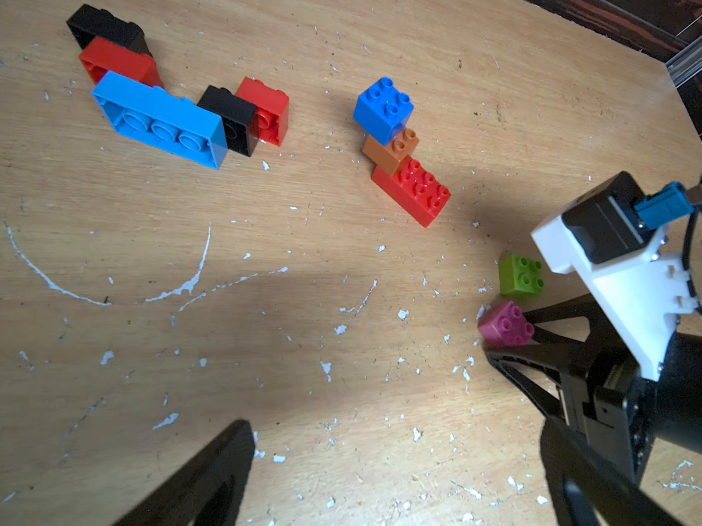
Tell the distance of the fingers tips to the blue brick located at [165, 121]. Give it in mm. Estimated at 209 millimetres.
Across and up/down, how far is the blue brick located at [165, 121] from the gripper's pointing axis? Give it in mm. Move 137 millimetres left and 81 millimetres up.
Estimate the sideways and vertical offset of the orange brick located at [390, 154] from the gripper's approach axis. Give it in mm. Go 1 millimetre right and 57 millimetres up.
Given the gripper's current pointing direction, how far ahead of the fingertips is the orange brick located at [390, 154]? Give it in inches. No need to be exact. 7 inches forward.
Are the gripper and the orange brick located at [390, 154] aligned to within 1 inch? no
